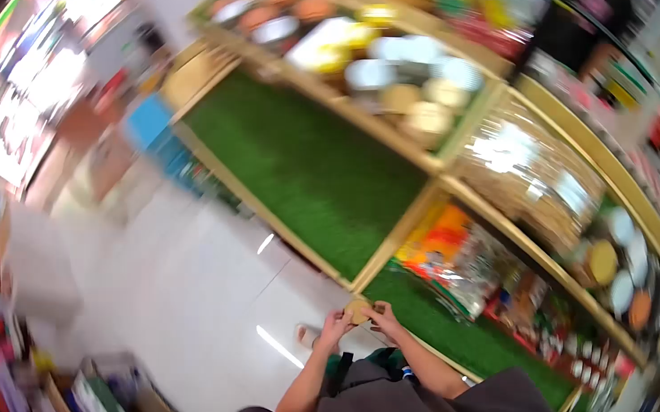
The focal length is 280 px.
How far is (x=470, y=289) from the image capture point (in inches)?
31.05

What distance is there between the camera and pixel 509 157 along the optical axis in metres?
0.48

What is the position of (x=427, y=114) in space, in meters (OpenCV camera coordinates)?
(0.189, -0.179, 0.494)

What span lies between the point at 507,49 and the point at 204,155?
1286 mm

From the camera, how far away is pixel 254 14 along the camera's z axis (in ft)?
2.09

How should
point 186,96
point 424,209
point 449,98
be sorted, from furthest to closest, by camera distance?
point 186,96 > point 424,209 > point 449,98

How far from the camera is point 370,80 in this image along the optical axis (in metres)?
0.51

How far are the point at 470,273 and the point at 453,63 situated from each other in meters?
0.64

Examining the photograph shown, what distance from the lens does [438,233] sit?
868 millimetres

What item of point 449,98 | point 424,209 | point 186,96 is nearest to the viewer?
point 449,98

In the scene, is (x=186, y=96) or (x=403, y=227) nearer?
(x=403, y=227)

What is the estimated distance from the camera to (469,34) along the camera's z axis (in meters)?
0.57

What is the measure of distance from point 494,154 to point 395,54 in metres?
0.30

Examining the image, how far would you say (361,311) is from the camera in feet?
2.34

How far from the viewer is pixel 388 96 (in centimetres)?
52.0

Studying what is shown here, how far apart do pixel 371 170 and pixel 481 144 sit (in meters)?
0.52

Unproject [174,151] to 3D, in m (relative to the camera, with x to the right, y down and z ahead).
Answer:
(-0.837, -0.280, 1.291)

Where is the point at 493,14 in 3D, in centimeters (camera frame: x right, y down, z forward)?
(39.2, -47.0, 46.2)

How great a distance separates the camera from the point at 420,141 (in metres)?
0.55

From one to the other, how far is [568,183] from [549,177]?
0.183ft

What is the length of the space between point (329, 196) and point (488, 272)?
613 mm

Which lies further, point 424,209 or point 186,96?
point 186,96
